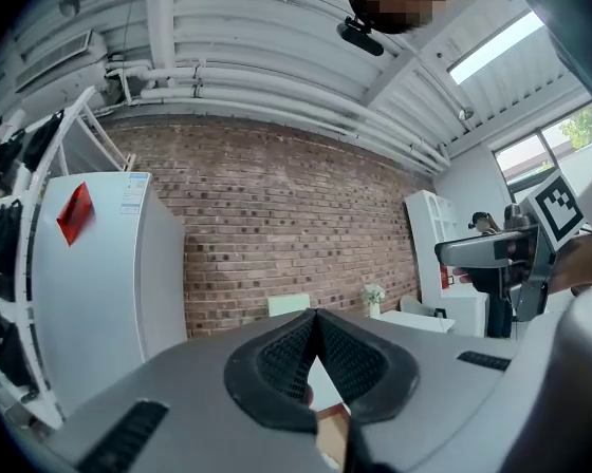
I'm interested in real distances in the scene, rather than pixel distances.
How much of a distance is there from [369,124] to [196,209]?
66.83 inches

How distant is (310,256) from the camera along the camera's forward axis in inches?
44.72

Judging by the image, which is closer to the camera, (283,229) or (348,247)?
(283,229)

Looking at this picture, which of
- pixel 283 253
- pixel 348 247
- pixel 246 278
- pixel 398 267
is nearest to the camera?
pixel 246 278

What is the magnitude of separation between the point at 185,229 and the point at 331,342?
1079 millimetres

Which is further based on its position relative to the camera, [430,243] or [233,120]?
[430,243]

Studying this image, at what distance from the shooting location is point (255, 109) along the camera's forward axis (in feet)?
3.418

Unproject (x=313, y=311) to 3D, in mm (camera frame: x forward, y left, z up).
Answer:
(102, -11, -52)

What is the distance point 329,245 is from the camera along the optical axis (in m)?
1.203

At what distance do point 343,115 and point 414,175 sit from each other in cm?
153.6

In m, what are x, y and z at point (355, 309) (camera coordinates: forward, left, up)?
(1.161, -0.471, -0.594)

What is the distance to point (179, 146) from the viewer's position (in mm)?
960

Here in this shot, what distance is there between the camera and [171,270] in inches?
24.89

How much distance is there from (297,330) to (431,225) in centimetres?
183.1

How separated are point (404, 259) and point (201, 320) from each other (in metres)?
1.850

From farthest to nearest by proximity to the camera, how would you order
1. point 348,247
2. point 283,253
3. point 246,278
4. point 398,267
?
point 398,267
point 348,247
point 283,253
point 246,278

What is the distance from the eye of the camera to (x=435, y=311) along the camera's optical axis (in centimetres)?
120.1

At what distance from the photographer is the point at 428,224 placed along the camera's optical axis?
1.326 m

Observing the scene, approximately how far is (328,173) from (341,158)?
0.285 metres

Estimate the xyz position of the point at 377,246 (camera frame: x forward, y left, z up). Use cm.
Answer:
(137.0, -75.9, -9.4)

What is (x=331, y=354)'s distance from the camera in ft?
0.283

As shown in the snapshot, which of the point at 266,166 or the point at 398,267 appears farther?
the point at 398,267

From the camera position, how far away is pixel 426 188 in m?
1.990
